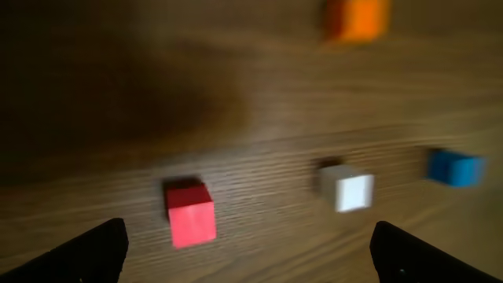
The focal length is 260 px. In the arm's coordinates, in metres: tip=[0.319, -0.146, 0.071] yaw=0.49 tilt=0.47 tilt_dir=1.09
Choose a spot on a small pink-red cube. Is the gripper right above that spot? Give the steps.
Small pink-red cube: at (190, 214)
Where the gripper would land: (207, 173)
Offset right in the picture ≈ -0.016 m
Offset up in the picture ≈ -0.014 m
Picture right, in the arm's axes = (cos(yaw), sin(yaw)) = (cos(0.49), sin(0.49)) = (0.882, 0.471)
Picture up, in the arm's axes = (-sin(yaw), cos(yaw)) = (-0.471, 0.882)
Move = offset right × picture right + offset up × picture up = -0.016 × (0.882, 0.471) + (-0.014) × (-0.471, 0.882) = (-0.008, -0.020) m
Target = tip + move = (0.319, -0.146) + (-0.008, -0.020) = (0.311, -0.166) m
Length of the move = √((-0.008)² + (-0.020)²) = 0.022 m
Lined up (within 0.02 m)? 0.022 ≥ 0.02, so no
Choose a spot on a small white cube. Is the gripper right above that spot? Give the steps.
Small white cube: at (346, 187)
Where the gripper would land: (207, 173)
Offset right in the picture ≈ 0.092 m
Offset up in the picture ≈ -0.013 m
Picture right, in the arm's axes = (cos(yaw), sin(yaw)) = (cos(0.49), sin(0.49)) = (0.882, 0.471)
Picture up, in the arm's axes = (-sin(yaw), cos(yaw)) = (-0.471, 0.882)
Move = offset right × picture right + offset up × picture up = 0.092 × (0.882, 0.471) + (-0.013) × (-0.471, 0.882) = (0.087, 0.032) m
Target = tip + move = (0.319, -0.146) + (0.087, 0.032) = (0.406, -0.114) m
Length of the move = √(0.087² + 0.032²) = 0.093 m
Lined up (within 0.02 m)? 0.093 ≥ 0.02, so no
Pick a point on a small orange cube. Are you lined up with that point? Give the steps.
Small orange cube: at (357, 18)
Where the gripper would land: (207, 173)
Offset right in the picture ≈ 0.090 m
Offset up in the picture ≈ 0.096 m
Picture right, in the arm's axes = (cos(yaw), sin(yaw)) = (cos(0.49), sin(0.49)) = (0.882, 0.471)
Picture up, in the arm's axes = (-sin(yaw), cos(yaw)) = (-0.471, 0.882)
Move = offset right × picture right + offset up × picture up = 0.090 × (0.882, 0.471) + 0.096 × (-0.471, 0.882) = (0.034, 0.127) m
Target = tip + move = (0.319, -0.146) + (0.034, 0.127) = (0.353, -0.019) m
Length of the move = √(0.034² + 0.127²) = 0.131 m
Lined up (within 0.02 m)? 0.131 ≥ 0.02, so no
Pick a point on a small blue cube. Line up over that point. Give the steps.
Small blue cube: at (454, 167)
Where the gripper would land: (207, 173)
Offset right in the picture ≈ 0.213 m
Offset up in the picture ≈ -0.013 m (measured in the arm's xy plane; from this camera angle, the point appears above the landing spot)
Picture right, in the arm's axes = (cos(yaw), sin(yaw)) = (cos(0.49), sin(0.49)) = (0.882, 0.471)
Picture up, in the arm's axes = (-sin(yaw), cos(yaw)) = (-0.471, 0.882)
Move = offset right × picture right + offset up × picture up = 0.213 × (0.882, 0.471) + (-0.013) × (-0.471, 0.882) = (0.194, 0.089) m
Target = tip + move = (0.319, -0.146) + (0.194, 0.089) = (0.513, -0.057) m
Length of the move = √(0.194² + 0.089²) = 0.213 m
Lined up before moving (within 0.02 m)? 0.213 ≥ 0.02, so no
